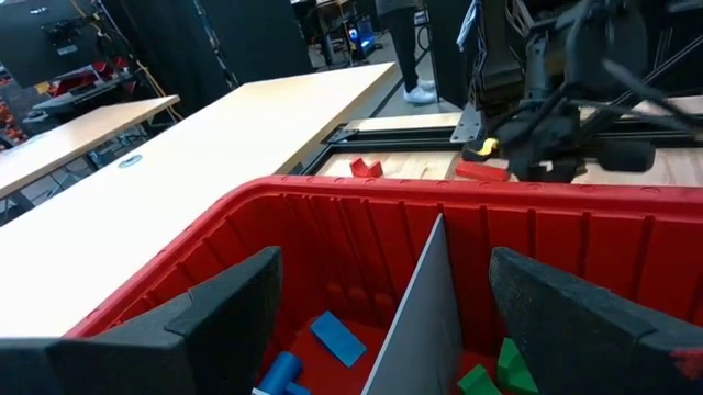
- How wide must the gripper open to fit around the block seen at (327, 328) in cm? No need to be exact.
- Around 3 cm.
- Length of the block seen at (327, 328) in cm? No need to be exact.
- Around 6 cm.
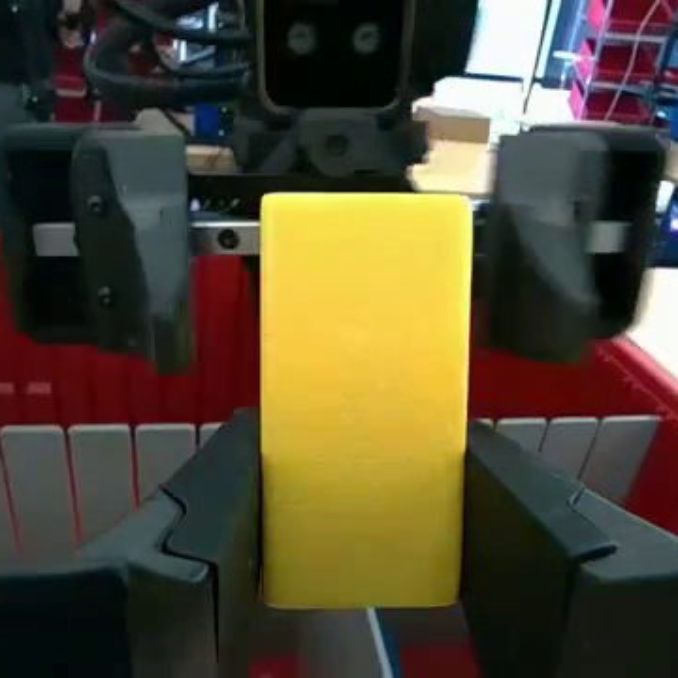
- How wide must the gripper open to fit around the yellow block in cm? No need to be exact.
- Around 3 cm.
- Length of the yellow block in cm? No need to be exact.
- Around 6 cm.
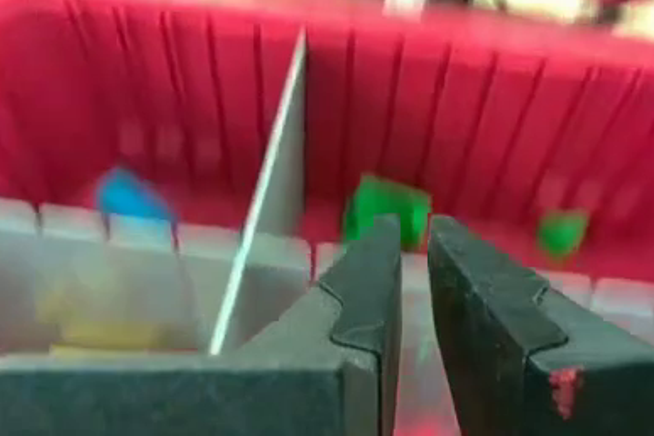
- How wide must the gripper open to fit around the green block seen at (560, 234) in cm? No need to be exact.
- Around 4 cm.
